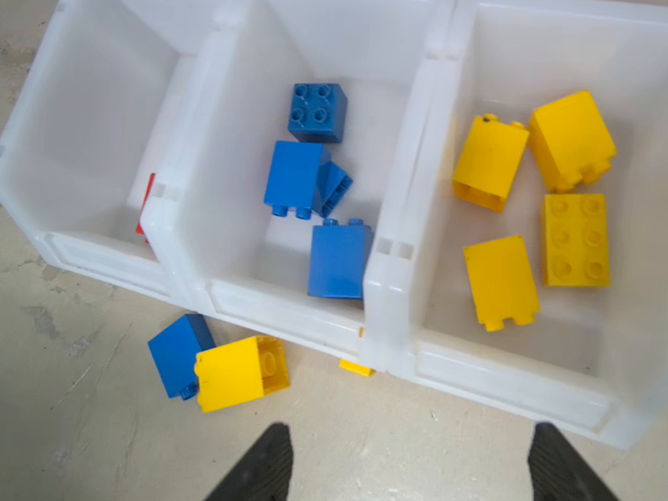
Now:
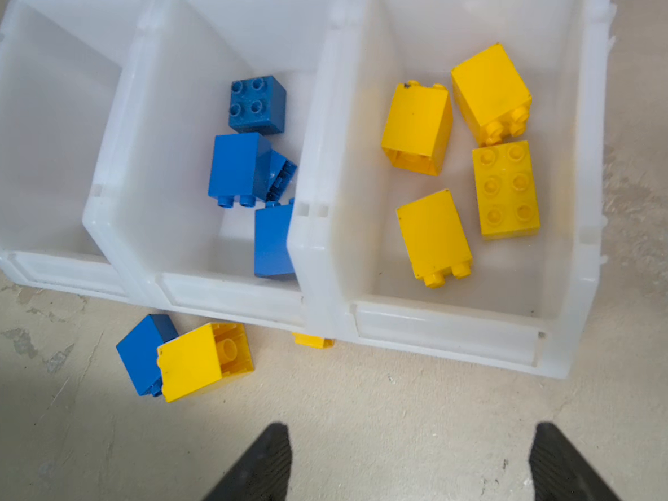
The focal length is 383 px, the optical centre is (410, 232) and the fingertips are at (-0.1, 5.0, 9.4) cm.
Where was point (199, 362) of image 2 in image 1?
[240, 376]
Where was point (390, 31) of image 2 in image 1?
[477, 62]
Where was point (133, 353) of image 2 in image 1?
[167, 353]
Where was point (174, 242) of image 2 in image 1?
[224, 247]
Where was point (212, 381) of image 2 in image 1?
[254, 398]
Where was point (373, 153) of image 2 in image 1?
[445, 185]
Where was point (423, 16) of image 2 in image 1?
[516, 53]
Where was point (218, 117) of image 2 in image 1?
[278, 119]
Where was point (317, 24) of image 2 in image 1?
[401, 44]
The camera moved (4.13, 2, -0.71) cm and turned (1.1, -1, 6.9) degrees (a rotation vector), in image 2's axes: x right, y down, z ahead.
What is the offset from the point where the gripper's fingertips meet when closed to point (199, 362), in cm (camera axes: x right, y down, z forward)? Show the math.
Match in image 1: (240, 376)
Lens distortion: small
Corrected for the turn = (240, 376) rotated by (-1.1, 1, -6.9) degrees = (266, 402)
Parallax in x = 266 − 199 = 67 px
Pixels from centre = 266 − 410 = -144 px
Depth = (focal length × move right − pixels from centre × move ahead) / parallax = (383 × 4.13 − (-144) × (-0.71)) / 67 = (1581.79 − 102.24) / 67 = 1479.55 / 67 = 22.1 cm
Right of the camera ≈ -12.3 cm
Down from the camera ≈ 7.0 cm
Offset = (right, down, depth) − fingertips = (-12.3, 7.0, 22.1) − (-0.1, 5.0, 9.4) = (-12.2, 2.0, 12.7) cm
Between the fingers? no
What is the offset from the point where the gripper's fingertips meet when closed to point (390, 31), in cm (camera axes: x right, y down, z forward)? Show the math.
Match in image 1: (477, 62)
Lens distortion: small
Corrected for the turn = (477, 62) rotated by (-1.1, 1, -6.9) degrees = (463, 63)
Parallax in x = 463 − 390 = 73 px
Pixels from centre = 463 − 410 = 53 px
Depth = (focal length × move right − pixels from centre × move ahead) / parallax = (383 × 4.13 − 53 × (-0.71)) / 73 = (1581.79 − (-37.63)) / 73 = 1619.42 / 73 = 22.2 cm
Right of the camera ≈ -1.2 cm
Down from the camera ≈ -10.9 cm
Offset = (right, down, depth) − fingertips = (-1.2, -10.9, 22.2) − (-0.1, 5.0, 9.4) = (-1.1, -15.9, 12.8) cm
Between the fingers? no
